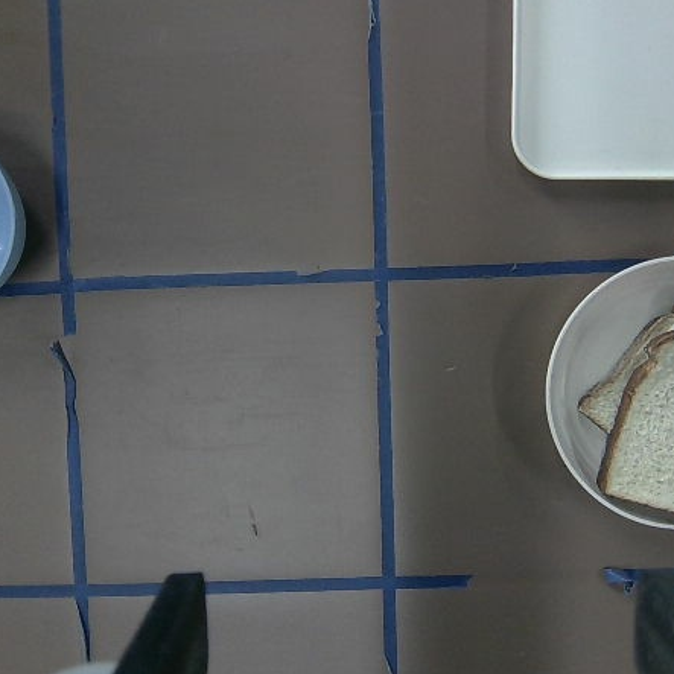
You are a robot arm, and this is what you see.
How far in the gripper's pointing direction does the plate at column 569, row 428 lie beyond the fingertips? Round it.
I'd say 36 centimetres.
How far sideways must you move the gripper to be aligned with the plate at column 569, row 428? Round it.
Maybe 14 centimetres to the right.
